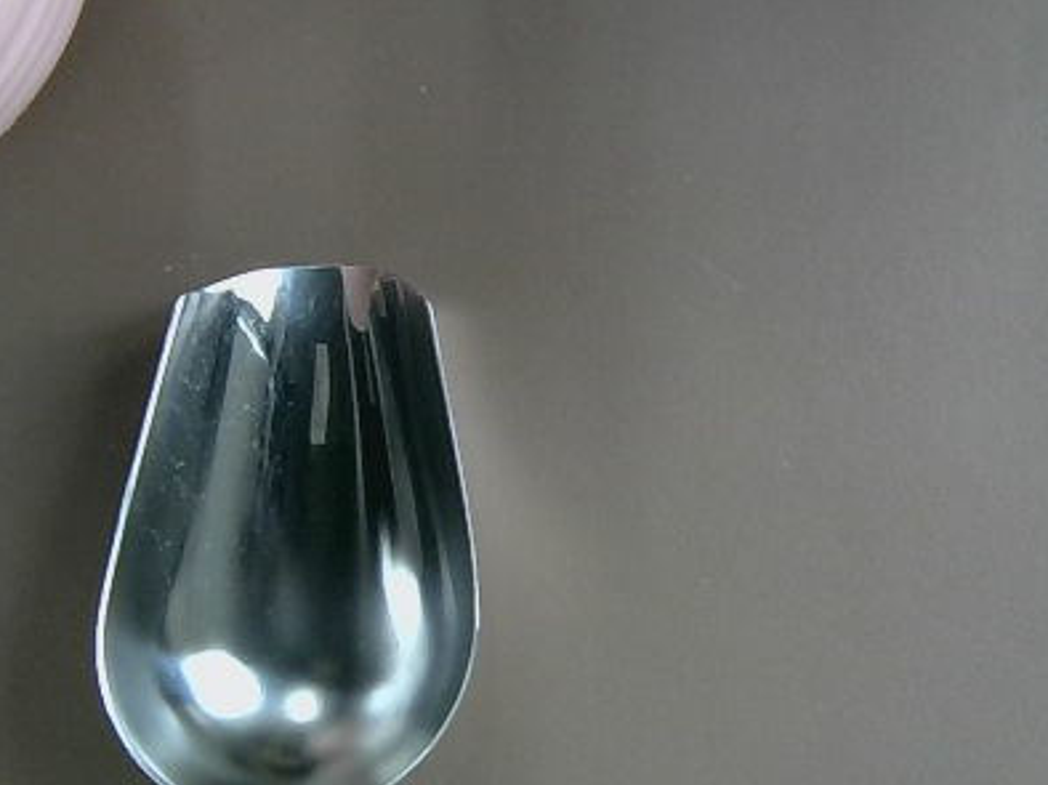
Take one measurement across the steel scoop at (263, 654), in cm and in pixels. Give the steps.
Actual size ≈ 9.7 cm
Edges: (97, 616), (460, 699)
Size in the image = √((460 − 97)² + (699 − 616)²) = 372 px
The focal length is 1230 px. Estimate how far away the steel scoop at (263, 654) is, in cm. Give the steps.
Depth = focal length × actual size / size in the image = 1230 × 9.7 / 372 = 32.1 cm
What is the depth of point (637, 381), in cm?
34.9
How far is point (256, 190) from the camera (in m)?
0.35
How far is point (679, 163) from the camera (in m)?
0.35
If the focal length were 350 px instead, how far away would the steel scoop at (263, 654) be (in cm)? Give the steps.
Depth = focal length × actual size / size in the image = 350 × 9.7 / 372 = 9.1 cm
